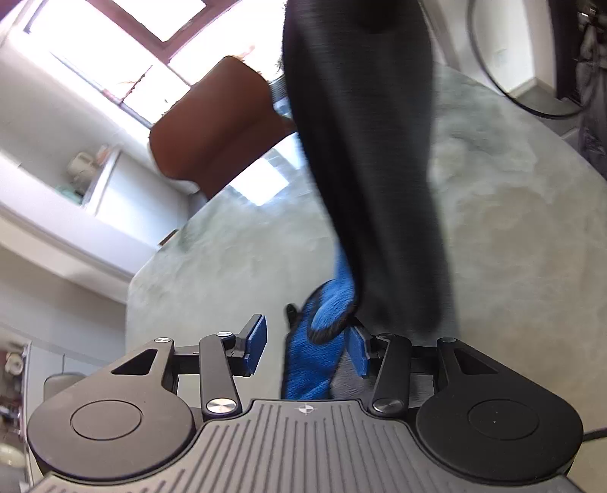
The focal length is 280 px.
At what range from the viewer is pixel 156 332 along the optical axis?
0.486 meters

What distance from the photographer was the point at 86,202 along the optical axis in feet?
4.420

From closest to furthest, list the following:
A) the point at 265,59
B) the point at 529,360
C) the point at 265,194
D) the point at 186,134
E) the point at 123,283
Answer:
1. the point at 529,360
2. the point at 265,194
3. the point at 186,134
4. the point at 123,283
5. the point at 265,59

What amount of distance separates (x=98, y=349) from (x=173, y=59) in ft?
6.379

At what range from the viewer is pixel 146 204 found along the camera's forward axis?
1.757 metres

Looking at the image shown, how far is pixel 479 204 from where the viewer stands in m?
0.252

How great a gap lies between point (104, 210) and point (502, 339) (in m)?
1.847

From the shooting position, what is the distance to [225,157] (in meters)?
0.875

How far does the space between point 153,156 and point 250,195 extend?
540 millimetres

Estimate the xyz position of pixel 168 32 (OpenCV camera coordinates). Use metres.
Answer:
(-0.956, -1.576, 1.352)

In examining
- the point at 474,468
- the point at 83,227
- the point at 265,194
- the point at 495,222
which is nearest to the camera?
the point at 474,468

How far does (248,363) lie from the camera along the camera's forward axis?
0.106 m

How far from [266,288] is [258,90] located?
26.58 inches

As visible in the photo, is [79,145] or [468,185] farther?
[79,145]

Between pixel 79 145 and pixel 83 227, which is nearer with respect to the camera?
pixel 83 227

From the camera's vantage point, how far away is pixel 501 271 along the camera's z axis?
217 mm

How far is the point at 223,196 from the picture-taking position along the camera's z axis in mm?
534

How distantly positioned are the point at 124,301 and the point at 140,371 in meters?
1.561

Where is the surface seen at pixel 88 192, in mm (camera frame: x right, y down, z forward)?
(-1464, -430, 1480)

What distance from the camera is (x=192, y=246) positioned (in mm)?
525

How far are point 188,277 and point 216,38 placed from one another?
76.70 inches

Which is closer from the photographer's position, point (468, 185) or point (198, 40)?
point (468, 185)

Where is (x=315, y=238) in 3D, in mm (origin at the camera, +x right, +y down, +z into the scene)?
(14, -22, 360)
